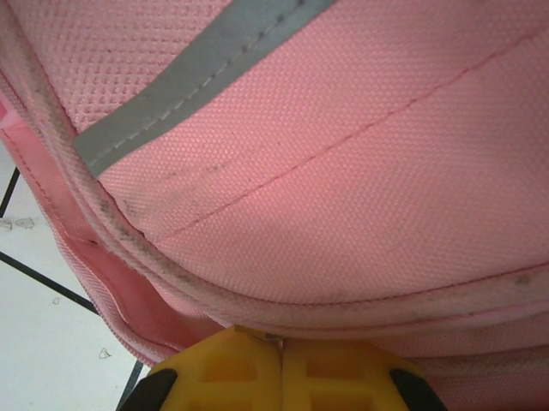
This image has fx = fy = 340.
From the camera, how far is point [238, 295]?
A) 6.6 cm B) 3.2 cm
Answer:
A) 6.6 cm
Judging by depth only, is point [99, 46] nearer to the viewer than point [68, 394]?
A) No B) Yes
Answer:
B) Yes
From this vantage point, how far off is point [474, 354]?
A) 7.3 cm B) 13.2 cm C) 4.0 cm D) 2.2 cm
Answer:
A) 7.3 cm
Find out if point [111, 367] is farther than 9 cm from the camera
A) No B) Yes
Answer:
B) Yes
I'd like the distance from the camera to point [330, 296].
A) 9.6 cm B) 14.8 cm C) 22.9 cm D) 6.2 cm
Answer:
D) 6.2 cm
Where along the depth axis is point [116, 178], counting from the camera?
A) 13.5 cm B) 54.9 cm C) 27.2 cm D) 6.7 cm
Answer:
D) 6.7 cm
